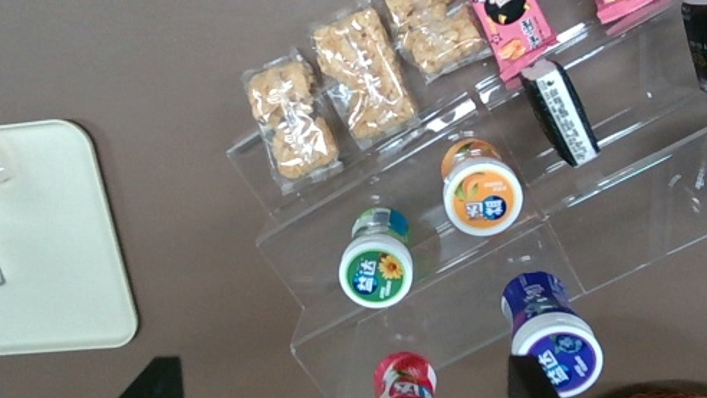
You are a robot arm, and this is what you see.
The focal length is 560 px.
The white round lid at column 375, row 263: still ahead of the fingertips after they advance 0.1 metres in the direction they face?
yes
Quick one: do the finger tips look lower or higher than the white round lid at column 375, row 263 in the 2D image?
lower
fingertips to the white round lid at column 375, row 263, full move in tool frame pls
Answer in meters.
right by 0.001 metres; down by 0.049 metres; forward by 0.255 metres
